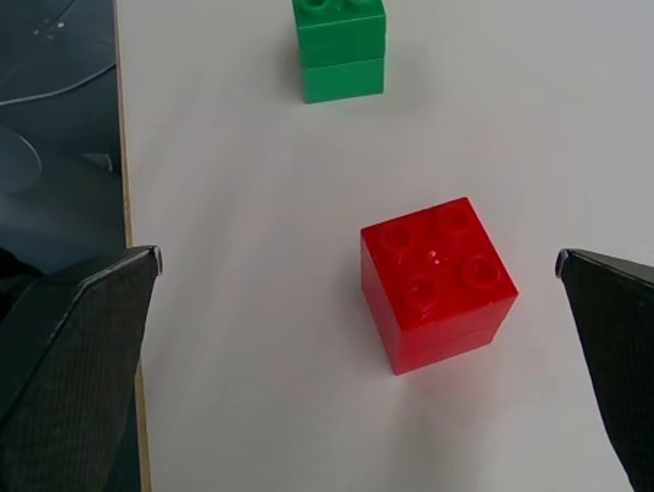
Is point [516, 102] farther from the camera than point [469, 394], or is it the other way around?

Point [516, 102].

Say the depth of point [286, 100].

Roughly 221mm.

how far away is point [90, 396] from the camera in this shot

Roughly 72mm.

